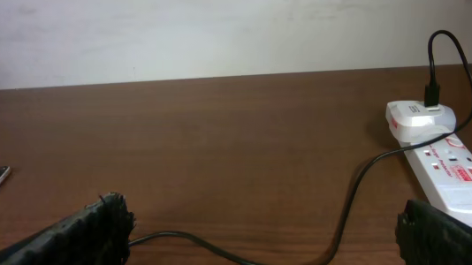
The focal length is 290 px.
How far ahead, along the approach direction, is the socket at (453,174) from the gripper fingers? 0.169 m ahead.
To grab the socket at (453,174), do I steer left or right? The answer is right.
